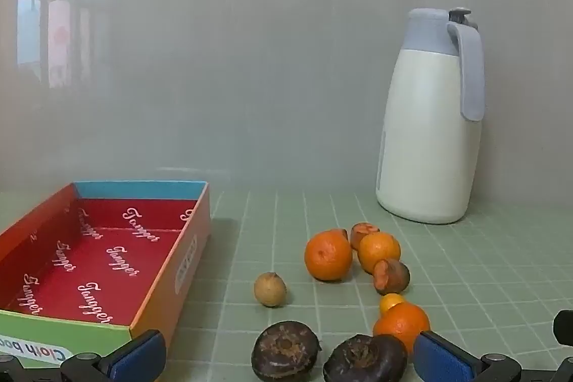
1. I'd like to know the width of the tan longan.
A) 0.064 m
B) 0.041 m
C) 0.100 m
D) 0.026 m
D
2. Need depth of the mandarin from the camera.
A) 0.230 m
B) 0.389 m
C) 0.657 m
A
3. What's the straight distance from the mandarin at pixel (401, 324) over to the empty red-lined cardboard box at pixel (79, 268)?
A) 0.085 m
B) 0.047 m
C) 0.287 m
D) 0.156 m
C
